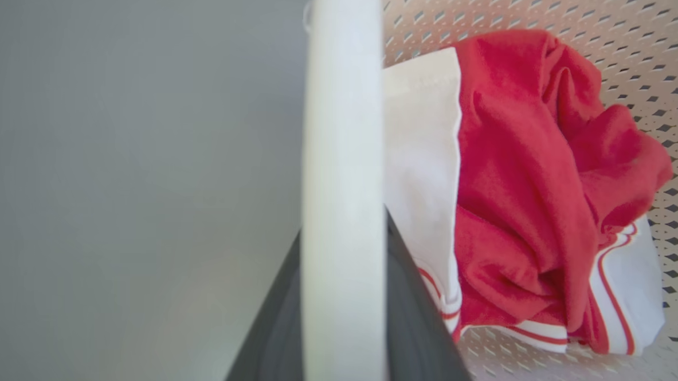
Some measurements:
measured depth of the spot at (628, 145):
116 millimeters
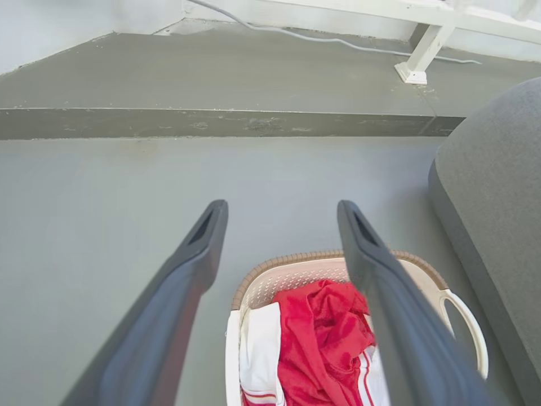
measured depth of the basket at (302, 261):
343 millimeters
